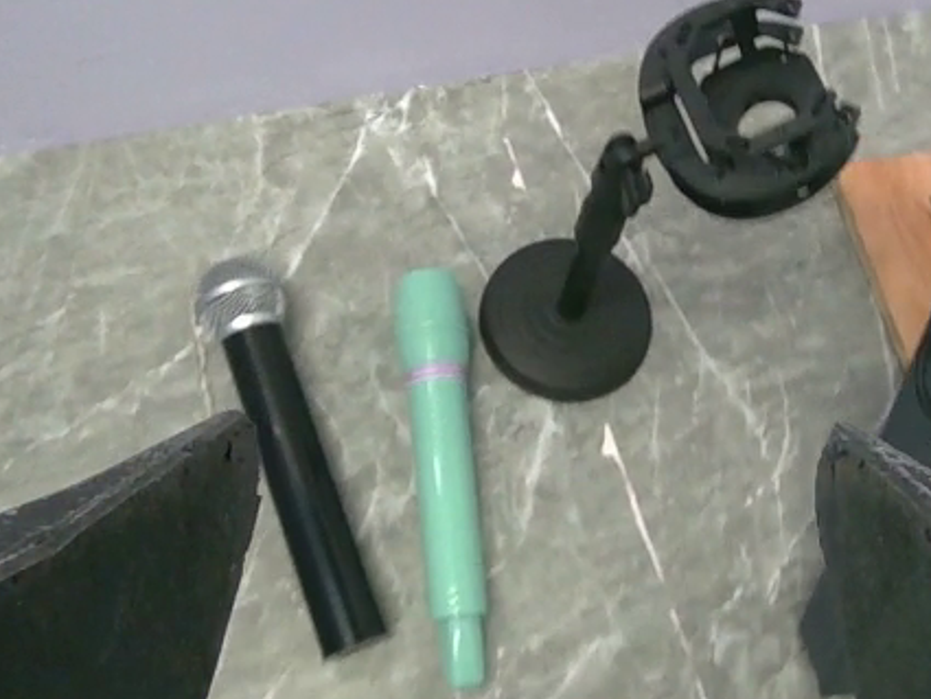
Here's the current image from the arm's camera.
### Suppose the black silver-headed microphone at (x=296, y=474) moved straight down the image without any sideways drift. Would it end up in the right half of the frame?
No

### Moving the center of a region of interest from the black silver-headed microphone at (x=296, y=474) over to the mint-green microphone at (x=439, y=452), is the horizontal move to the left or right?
Right

